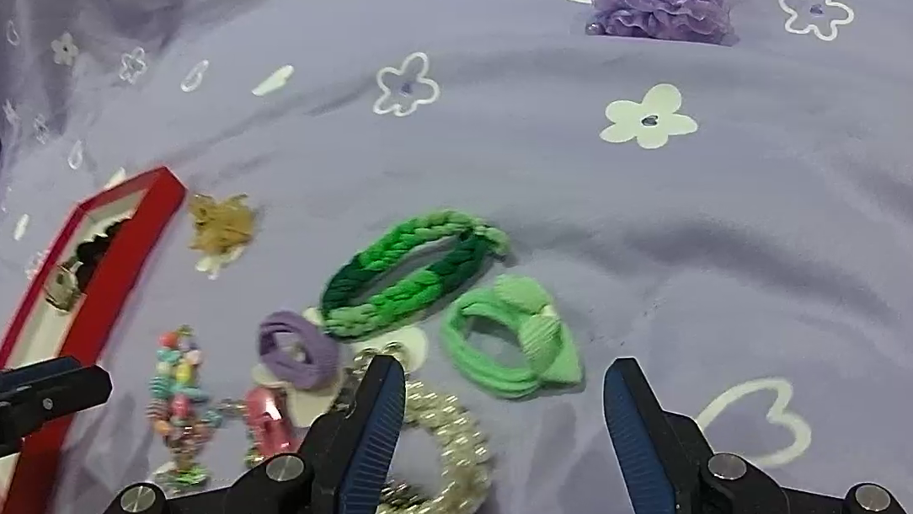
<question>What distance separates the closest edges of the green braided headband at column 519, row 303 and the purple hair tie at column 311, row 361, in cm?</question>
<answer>4</answer>
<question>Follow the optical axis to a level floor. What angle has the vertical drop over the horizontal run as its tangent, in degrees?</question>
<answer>49</answer>
